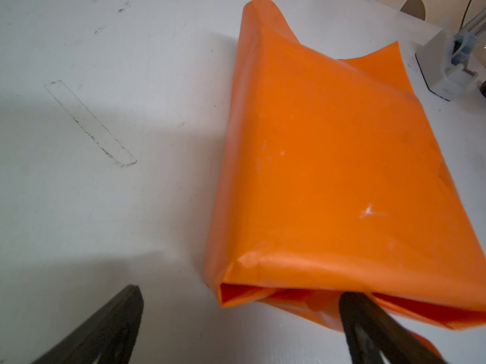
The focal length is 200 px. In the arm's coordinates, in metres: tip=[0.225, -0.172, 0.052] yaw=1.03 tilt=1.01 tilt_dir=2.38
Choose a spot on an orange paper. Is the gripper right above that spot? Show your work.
Orange paper: pixel (339, 213)
Where the gripper would land: (220, 297)
Offset right in the image ≈ 0.040 m
Offset up in the image ≈ 0.033 m
Image right, in the arm's axes = (cos(yaw), sin(yaw)) = (cos(1.03), sin(1.03)) = (0.515, 0.857)
Image up, in the arm's axes = (-sin(yaw), cos(yaw)) = (-0.857, 0.515)
Move = offset right × image right + offset up × image up = 0.040 × (0.515, 0.857) + 0.033 × (-0.857, 0.515) = (-0.008, 0.051) m
Goal = tip + move = (0.225, -0.172) + (-0.008, 0.051) = (0.217, -0.121) m
Distance to move = √((-0.008)² + 0.051²) = 0.052 m
Lined up (within 0.02 m)? 0.052 ≥ 0.02, so no
